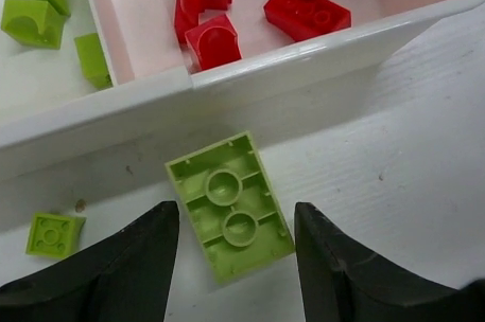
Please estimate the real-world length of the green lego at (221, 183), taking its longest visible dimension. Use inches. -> 1.8 inches
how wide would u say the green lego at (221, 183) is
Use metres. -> 0.031 metres
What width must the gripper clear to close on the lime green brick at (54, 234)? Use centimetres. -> 1.7 centimetres
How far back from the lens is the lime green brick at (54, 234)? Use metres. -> 0.157 metres
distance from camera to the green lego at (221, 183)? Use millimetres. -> 150 millimetres
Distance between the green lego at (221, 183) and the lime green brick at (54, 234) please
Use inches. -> 2.6 inches
